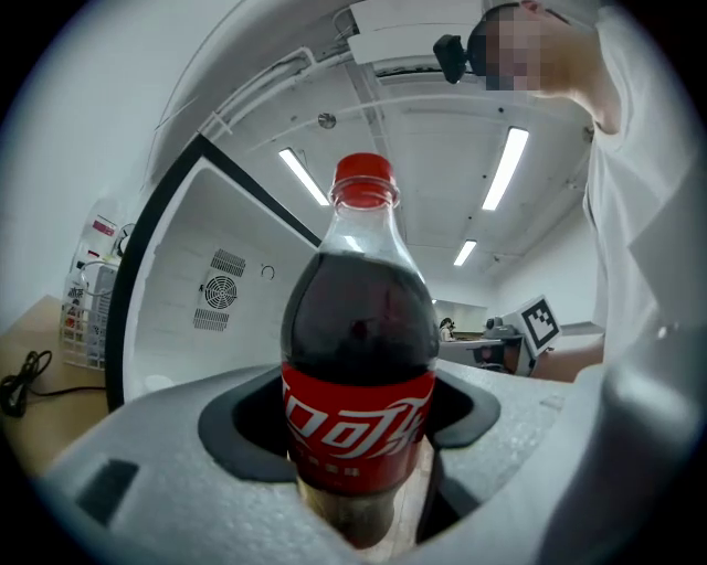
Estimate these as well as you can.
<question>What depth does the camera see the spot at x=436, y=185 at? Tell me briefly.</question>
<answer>Around 244.0 centimetres.</answer>
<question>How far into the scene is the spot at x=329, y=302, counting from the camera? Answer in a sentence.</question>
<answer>That's 6.2 centimetres.</answer>
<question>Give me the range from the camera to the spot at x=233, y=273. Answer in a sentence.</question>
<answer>I'd say 37.7 centimetres.</answer>
